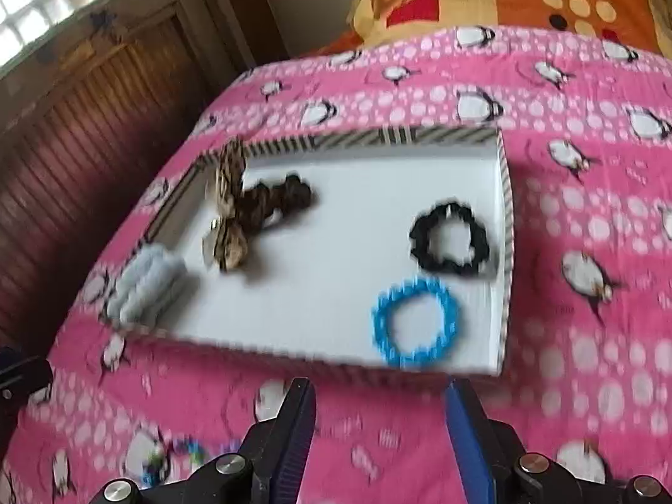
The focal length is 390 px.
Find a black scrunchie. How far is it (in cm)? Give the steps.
Position in the image: (428, 221)
Edges: (411, 243), (486, 235)
Span in the image = sqrt((486 - 411)^2 + (243 - 235)^2) = 75 px
True span: about 5.4 cm
Depth = focal length * true span / span in the image = 390 * 5.4 / 75 = 28.1 cm
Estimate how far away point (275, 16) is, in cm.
71.8
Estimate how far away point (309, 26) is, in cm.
72.9
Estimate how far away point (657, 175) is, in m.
0.280
